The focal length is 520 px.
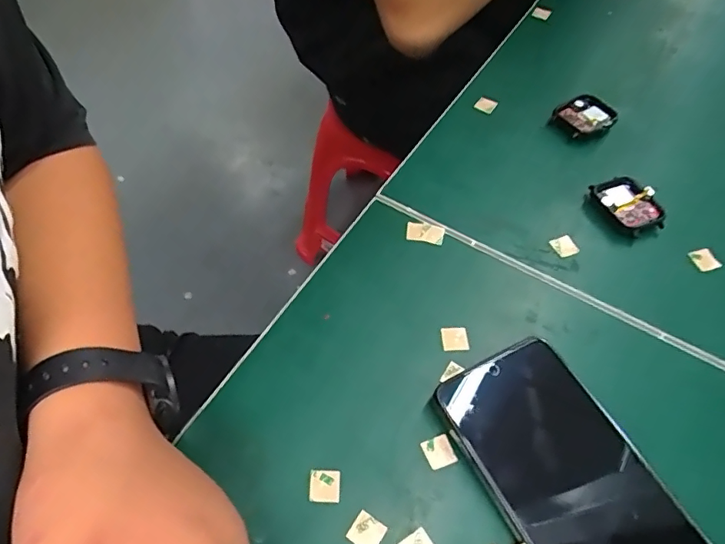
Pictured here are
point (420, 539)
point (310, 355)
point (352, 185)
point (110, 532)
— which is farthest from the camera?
point (352, 185)

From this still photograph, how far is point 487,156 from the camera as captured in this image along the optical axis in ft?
1.36

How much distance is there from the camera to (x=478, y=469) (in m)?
0.27

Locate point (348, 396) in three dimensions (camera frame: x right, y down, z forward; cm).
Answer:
(-0.9, 7.2, 30.0)

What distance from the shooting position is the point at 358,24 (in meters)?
0.59

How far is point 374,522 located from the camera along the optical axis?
26.1 cm

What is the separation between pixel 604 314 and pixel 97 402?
0.29 meters

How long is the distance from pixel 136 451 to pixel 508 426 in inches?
7.32

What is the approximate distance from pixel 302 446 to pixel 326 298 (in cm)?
9.4

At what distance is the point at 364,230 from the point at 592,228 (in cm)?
15.9

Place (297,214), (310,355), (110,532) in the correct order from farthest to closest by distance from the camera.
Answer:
(297,214)
(310,355)
(110,532)

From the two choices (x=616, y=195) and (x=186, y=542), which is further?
(x=616, y=195)

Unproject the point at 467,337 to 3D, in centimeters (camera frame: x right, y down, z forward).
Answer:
(6.3, 4.0, 32.0)

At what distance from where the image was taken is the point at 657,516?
0.848 feet

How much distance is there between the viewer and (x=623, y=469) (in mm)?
269

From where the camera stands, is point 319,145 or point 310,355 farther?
point 319,145

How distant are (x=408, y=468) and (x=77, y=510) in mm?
161

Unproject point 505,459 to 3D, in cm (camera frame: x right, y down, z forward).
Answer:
(7.3, 9.6, 27.2)

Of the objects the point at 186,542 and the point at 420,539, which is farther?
the point at 420,539

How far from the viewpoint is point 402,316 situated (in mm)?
330

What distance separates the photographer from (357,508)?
0.26 meters

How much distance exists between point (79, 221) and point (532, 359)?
0.28 m

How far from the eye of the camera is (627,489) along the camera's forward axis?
26.3cm
